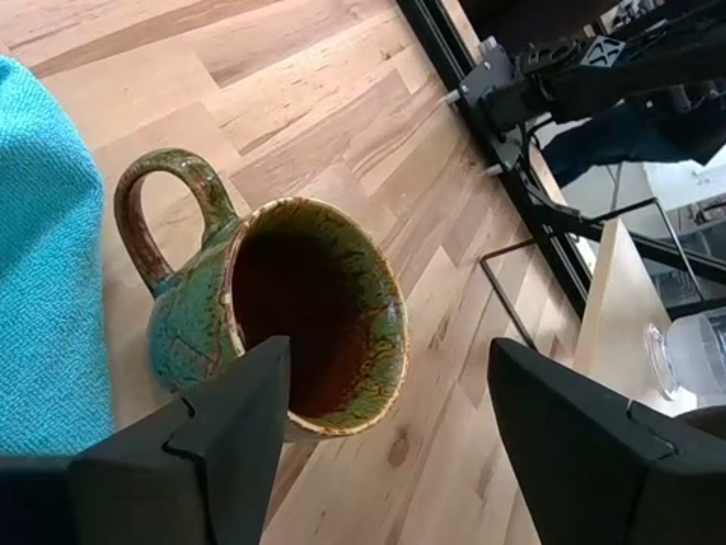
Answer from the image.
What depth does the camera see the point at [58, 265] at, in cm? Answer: That's 21.7 centimeters.
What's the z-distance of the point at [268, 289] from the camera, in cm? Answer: Approximately 26.5 centimeters.
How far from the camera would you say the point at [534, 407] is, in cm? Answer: About 8.5 centimeters.
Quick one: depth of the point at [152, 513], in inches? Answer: The depth is 1.9 inches.
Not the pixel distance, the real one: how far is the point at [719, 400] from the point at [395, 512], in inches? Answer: Roughly 10.1 inches in a straight line.
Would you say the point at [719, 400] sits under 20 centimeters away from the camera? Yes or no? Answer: no
